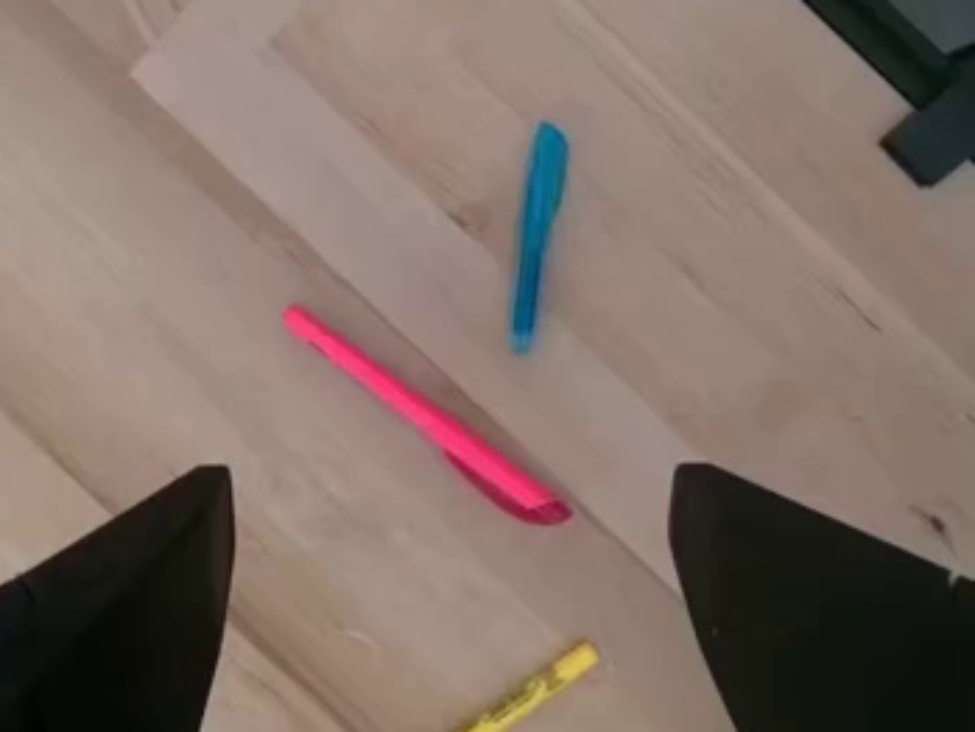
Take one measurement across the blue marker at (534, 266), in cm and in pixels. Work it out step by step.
Real span: about 9.1 cm
Edge pixels: (524, 353), (552, 123)
Span in the image = sqrt((552 - 524)^2 + (353 - 123)^2) = 232 px
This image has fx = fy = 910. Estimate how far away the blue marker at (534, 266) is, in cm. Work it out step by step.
Distance = focal length * real span / span in the image = 910 * 9.1 / 232 = 35.7 cm
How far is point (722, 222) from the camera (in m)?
0.355
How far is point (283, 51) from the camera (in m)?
0.359
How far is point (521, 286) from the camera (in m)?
0.357
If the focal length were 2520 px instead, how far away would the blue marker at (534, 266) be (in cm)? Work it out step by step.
Distance = focal length * real span / span in the image = 2520 * 9.1 / 232 = 98.8 cm
